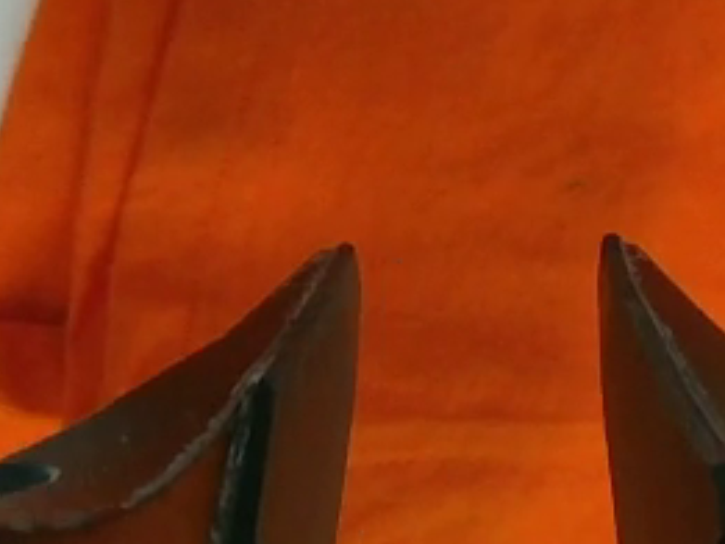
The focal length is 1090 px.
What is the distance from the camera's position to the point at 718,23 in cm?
17.4

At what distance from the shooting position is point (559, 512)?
0.233m

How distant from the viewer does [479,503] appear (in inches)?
8.88

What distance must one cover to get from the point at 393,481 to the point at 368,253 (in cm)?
5.2

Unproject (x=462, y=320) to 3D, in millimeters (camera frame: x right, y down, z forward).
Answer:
(18, 9, 198)

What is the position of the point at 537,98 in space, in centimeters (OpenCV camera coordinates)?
(2.9, -2.9, 17.6)

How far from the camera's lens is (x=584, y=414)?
0.217 m

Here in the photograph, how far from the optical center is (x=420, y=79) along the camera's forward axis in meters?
0.169

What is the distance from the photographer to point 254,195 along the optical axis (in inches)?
6.82

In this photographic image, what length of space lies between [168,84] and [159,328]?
0.135 feet

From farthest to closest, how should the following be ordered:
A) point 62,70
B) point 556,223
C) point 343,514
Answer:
1. point 343,514
2. point 556,223
3. point 62,70

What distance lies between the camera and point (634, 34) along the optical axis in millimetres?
173

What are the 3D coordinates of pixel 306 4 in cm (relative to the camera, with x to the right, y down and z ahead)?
(-0.8, -3.9, 15.7)

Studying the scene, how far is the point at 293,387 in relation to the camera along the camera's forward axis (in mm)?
102

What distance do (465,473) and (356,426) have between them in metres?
0.029

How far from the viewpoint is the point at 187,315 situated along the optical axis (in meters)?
0.180

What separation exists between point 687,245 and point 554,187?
32 millimetres

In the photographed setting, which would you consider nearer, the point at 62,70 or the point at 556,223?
the point at 62,70

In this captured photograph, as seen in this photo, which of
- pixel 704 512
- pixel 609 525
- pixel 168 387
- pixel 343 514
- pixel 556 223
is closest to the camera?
pixel 704 512

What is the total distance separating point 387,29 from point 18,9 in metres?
0.052

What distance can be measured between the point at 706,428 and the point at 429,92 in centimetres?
9.7

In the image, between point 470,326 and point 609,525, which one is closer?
point 470,326
